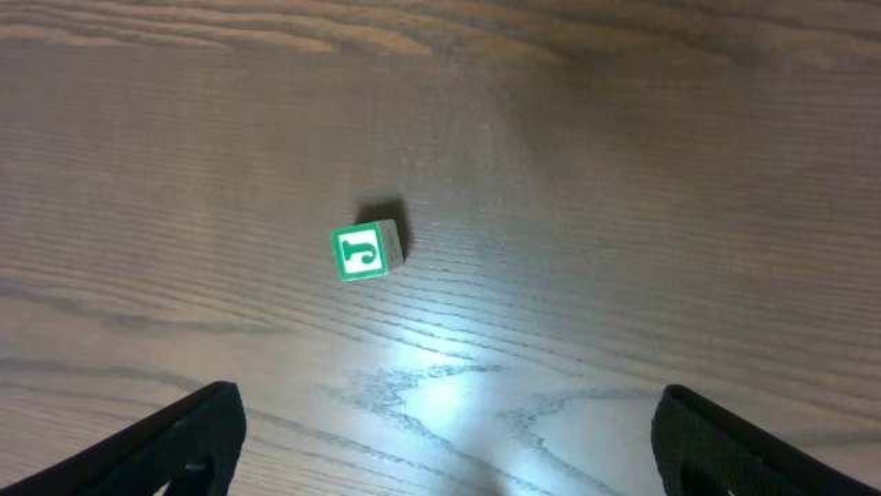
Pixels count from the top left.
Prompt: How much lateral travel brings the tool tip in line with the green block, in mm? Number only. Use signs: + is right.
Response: -42

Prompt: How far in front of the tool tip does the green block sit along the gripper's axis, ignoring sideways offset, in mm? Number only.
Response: 151

